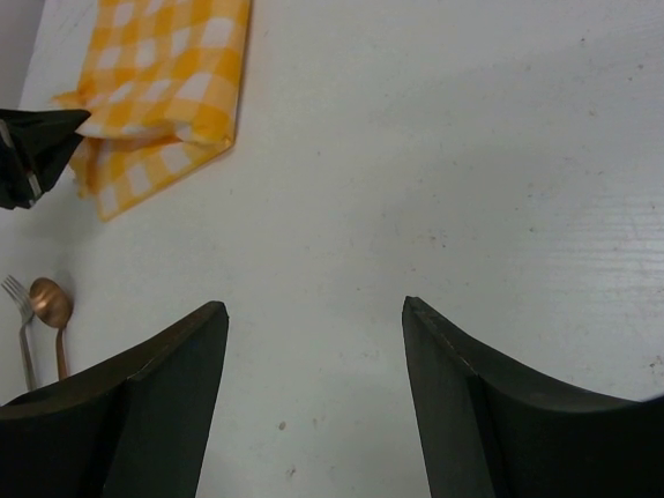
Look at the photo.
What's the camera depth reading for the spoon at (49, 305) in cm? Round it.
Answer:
43 centimeters
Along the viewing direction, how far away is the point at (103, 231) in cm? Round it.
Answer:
43 centimeters
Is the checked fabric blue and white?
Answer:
No, it's yellow and white.
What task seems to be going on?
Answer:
A black gripper seems to be folding or moving a cloth on a table.
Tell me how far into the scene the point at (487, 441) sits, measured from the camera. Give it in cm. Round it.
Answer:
7 centimeters
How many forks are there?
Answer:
There is one fork.
